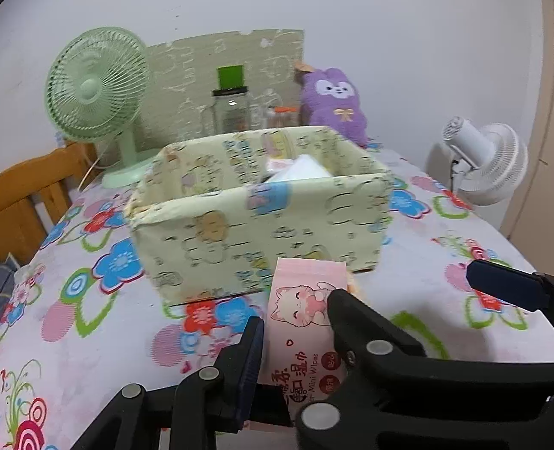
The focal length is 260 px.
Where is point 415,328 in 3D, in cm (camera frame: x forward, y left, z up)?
(17.5, -10.9, -8.0)

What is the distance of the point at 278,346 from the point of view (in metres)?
0.107

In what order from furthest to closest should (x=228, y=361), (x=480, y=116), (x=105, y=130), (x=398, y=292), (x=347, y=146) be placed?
(x=480, y=116) → (x=105, y=130) → (x=347, y=146) → (x=398, y=292) → (x=228, y=361)

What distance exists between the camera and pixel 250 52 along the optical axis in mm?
537

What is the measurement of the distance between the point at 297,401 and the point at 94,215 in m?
0.442

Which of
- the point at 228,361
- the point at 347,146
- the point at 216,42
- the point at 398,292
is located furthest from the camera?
the point at 216,42

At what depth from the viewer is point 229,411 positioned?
0.193 feet

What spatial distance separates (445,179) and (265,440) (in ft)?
3.293

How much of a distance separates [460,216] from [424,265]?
14.4cm

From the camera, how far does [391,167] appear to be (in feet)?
1.485

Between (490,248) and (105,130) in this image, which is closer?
(490,248)

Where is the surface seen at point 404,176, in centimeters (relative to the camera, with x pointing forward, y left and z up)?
(41.6, -21.8, 9.0)

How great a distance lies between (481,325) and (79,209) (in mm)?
625

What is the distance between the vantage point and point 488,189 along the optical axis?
554mm

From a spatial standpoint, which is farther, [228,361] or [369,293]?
[369,293]

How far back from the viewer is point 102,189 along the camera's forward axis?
0.469 m

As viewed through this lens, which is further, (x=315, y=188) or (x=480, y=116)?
(x=480, y=116)

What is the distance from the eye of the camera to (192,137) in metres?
0.624

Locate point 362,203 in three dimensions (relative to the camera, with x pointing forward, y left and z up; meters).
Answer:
(0.185, -0.062, 0.017)

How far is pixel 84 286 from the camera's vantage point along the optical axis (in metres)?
0.237

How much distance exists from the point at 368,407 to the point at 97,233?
1.328 feet

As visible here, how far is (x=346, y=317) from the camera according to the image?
0.281 feet

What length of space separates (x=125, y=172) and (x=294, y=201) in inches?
17.66
